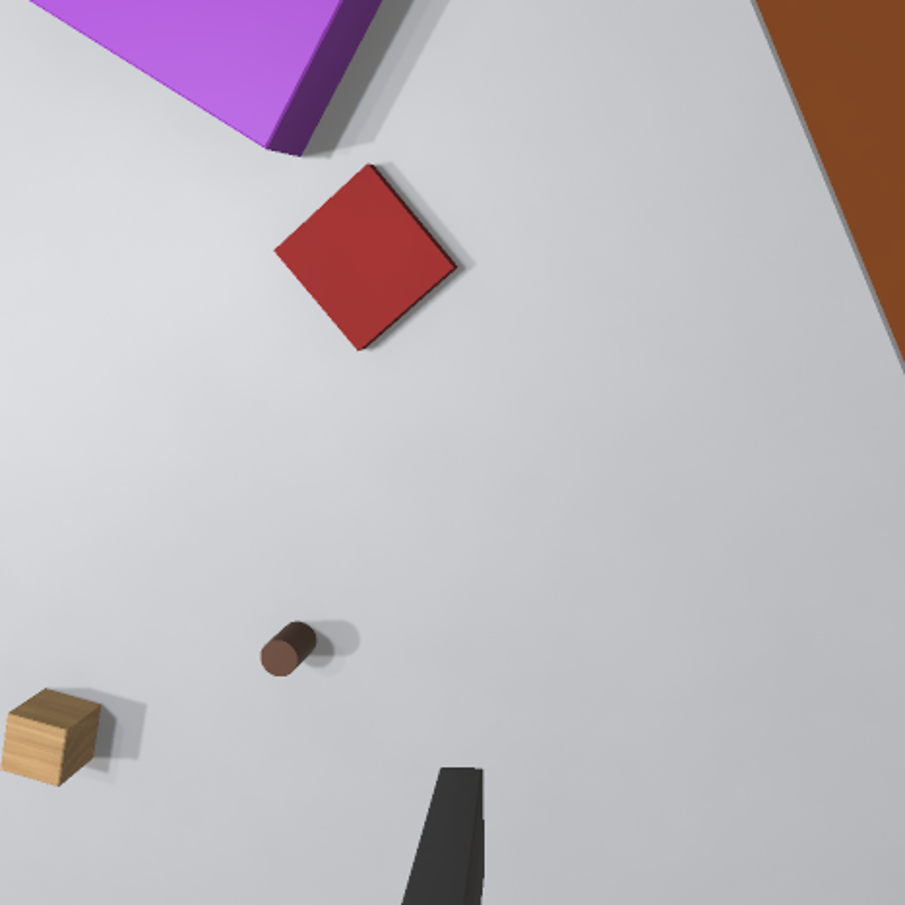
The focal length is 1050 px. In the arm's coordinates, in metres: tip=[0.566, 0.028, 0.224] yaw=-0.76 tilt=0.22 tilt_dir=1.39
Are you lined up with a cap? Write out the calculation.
Cap: pixel (287, 648)
Going straight down, the gripper lands at: (715, 428)
Error right in the image ≈ -0.169 m
Error up in the image ≈ -0.094 m
Image right, in the arm's axes = (cos(yaw), sin(yaw)) = (cos(-0.76), sin(-0.76)) = (0.725, -0.689)
Image up, in the arm's axes = (-sin(yaw), cos(yaw)) = (0.689, 0.725)
Move = error right × image right + error up × image up = -0.169 × (0.725, -0.689) + (-0.094) × (0.689, 0.725) = (-0.187, 0.048) m
Goal = tip + move = (0.566, 0.028) + (-0.187, 0.048) = (0.379, 0.076) m
Distance to move = √((-0.187)² + 0.048²) = 0.193 m
Lined up (within 0.02 m)? 0.193 ≥ 0.02, so no
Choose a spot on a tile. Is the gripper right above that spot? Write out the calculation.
Tile: pixel (365, 256)
Going straight down, the gripper lands at: (715, 428)
Error right in the image ≈ -0.138 m
Error up in the image ≈ 0.063 m
Image right, in the arm's axes = (cos(yaw), sin(yaw)) = (cos(-0.76), sin(-0.76)) = (0.725, -0.689)
Image up, in the arm's axes = (-sin(yaw), cos(yaw)) = (0.689, 0.725)
Move = error right × image right + error up × image up = -0.138 × (0.725, -0.689) + 0.063 × (0.689, 0.725) = (-0.057, 0.141) m
Goal = tip + move = (0.566, 0.028) + (-0.057, 0.141) = (0.509, 0.169) m
Distance to move = √((-0.057)² + 0.141²) = 0.152 m
Lined up (within 0.02 m)? 0.152 ≥ 0.02, so no
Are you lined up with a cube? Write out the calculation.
Cube: pixel (51, 737)
Going straight down, the gripper lands at: (715, 428)
Error right in the image ≈ -0.272 m
Error up in the image ≈ -0.139 m
Image right, in the arm's axes = (cos(yaw), sin(yaw)) = (cos(-0.76), sin(-0.76)) = (0.725, -0.689)
Image up, in the arm's axes = (-sin(yaw), cos(yaw)) = (0.689, 0.725)
Move = error right × image right + error up × image up = -0.272 × (0.725, -0.689) + (-0.139) × (0.689, 0.725) = (-0.293, 0.087) m
Goal = tip + move = (0.566, 0.028) + (-0.293, 0.087) = (0.273, 0.115) m
Distance to move = √((-0.293)² + 0.087²) = 0.306 m
Lined up (within 0.02 m)? 0.306 ≥ 0.02, so no
